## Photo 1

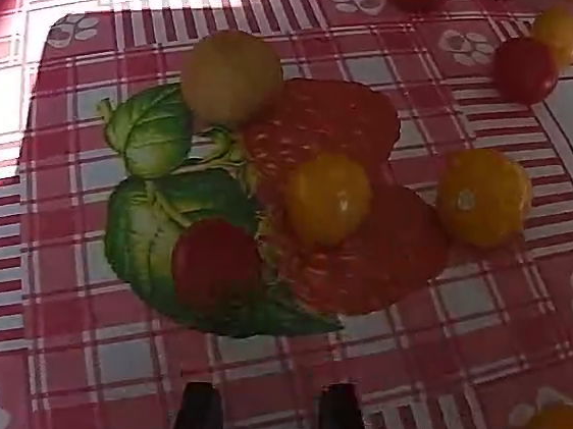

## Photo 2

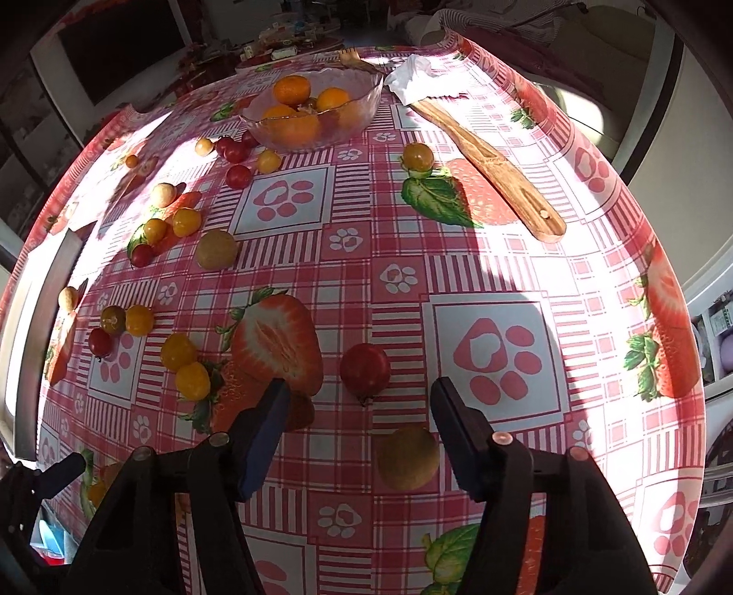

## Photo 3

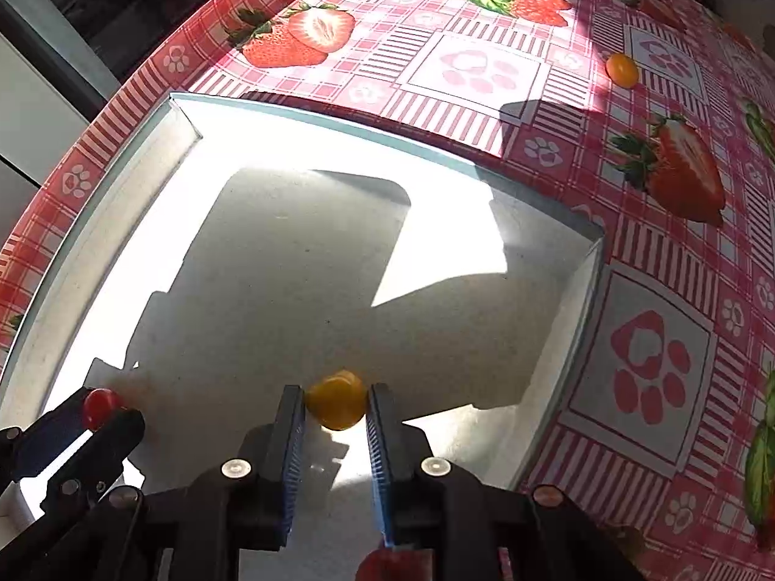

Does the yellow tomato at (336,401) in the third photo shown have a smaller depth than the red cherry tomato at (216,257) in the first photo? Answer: Yes.
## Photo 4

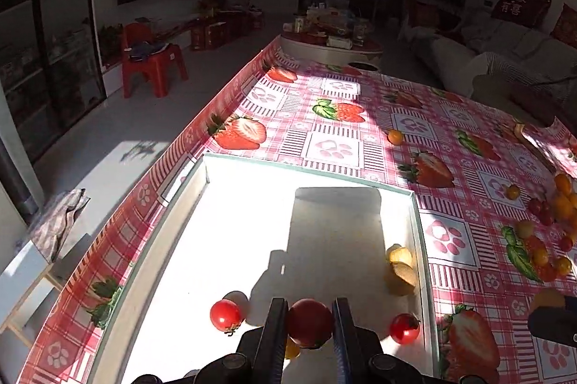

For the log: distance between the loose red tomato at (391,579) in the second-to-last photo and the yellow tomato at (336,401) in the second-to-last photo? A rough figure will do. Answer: Approx. 62 millimetres.
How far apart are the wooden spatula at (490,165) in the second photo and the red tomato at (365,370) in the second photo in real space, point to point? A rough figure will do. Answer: Approx. 172 millimetres.
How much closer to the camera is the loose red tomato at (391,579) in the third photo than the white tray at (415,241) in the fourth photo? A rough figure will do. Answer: 146 millimetres.
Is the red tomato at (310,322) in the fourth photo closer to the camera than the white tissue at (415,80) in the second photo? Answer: Yes.
